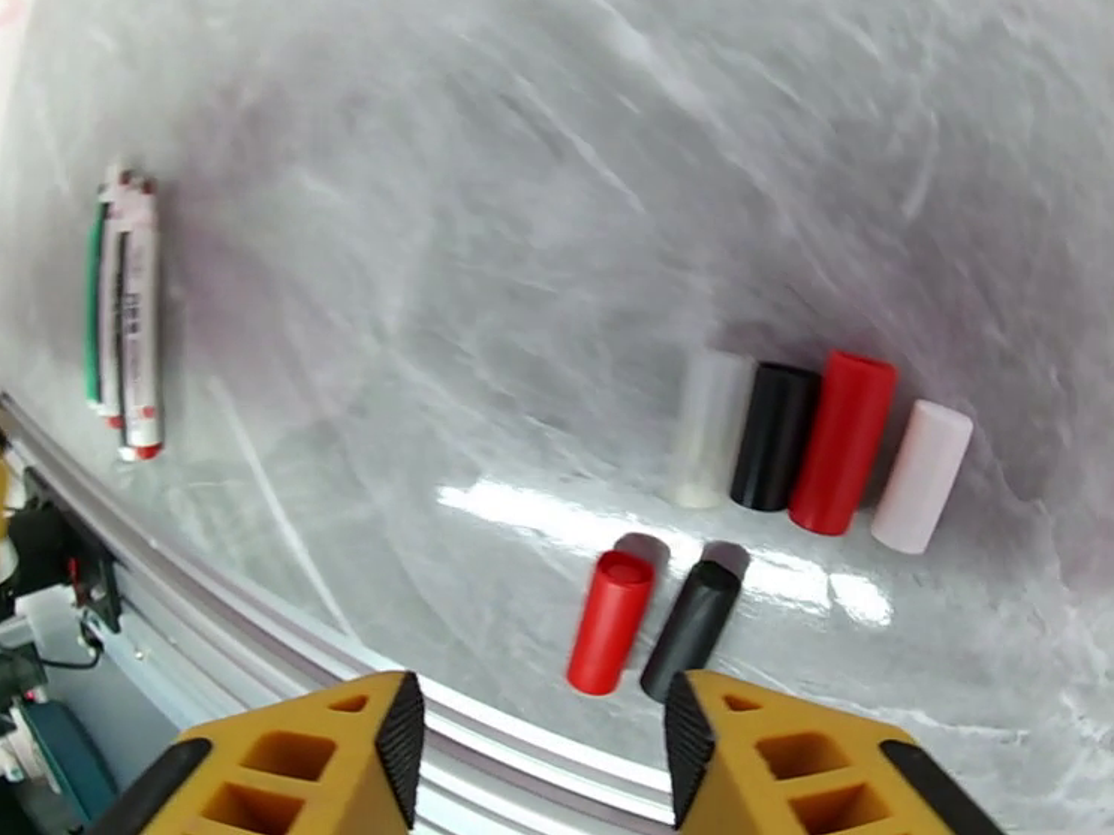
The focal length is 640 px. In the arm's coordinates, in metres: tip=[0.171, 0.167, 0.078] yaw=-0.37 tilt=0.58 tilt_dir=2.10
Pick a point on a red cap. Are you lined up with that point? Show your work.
Red cap: pixel (622, 582)
Going straight down, the gripper lands at: (682, 541)
Offset right in the image ≈ -0.011 m
Offset up in the image ≈ -0.007 m
Image right, in the arm's axes = (cos(yaw), sin(yaw)) = (cos(-0.37), sin(-0.37)) = (0.932, -0.362)
Image up, in the arm's axes = (-sin(yaw), cos(yaw)) = (0.362, 0.932)
Move = offset right * image right + offset up * image up = -0.011 * (0.932, -0.362) + (-0.007) * (0.362, 0.932) = (-0.013, -0.003) m
Goal = tip + move = (0.171, 0.167) + (-0.013, -0.003) = (0.158, 0.164) m
Length of the move = sqrt((-0.013)^2 + (-0.003)^2) = 0.013 m
Lined up (within 0.02 m)? 0.013 < 0.02, so yes
